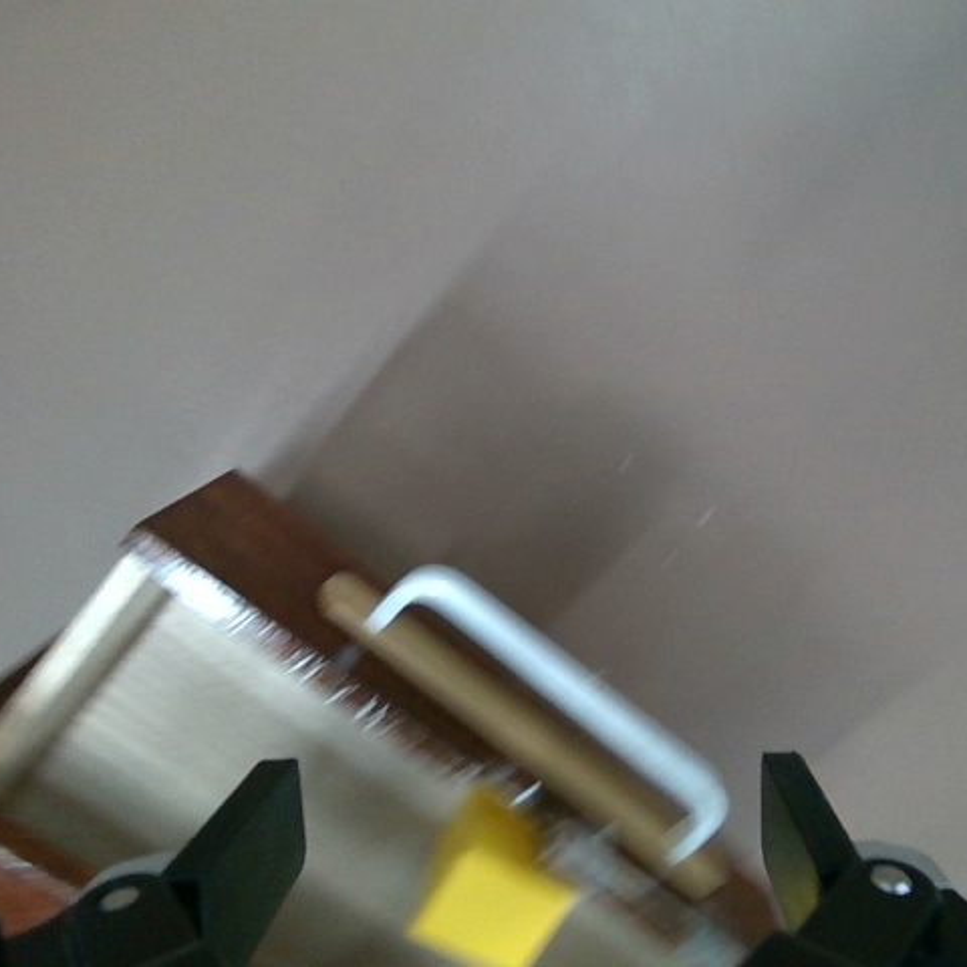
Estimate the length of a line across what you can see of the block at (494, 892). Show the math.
Real size ~ 5.4 cm
Endpoints: (438, 855), (555, 933)
Size in the image = sqrt((555 - 438)**2 + (933 - 855)**2) = 141 px
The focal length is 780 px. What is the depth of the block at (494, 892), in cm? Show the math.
Depth = focal length * real size / size in the image = 780 * 5.4 / 141 = 29.9 cm
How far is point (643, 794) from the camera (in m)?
0.316
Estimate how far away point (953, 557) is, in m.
0.442
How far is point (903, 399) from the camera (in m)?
0.414
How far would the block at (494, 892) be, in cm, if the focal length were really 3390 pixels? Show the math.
Depth = focal length * real size / size in the image = 3390 * 5.4 / 141 = 129.8 cm
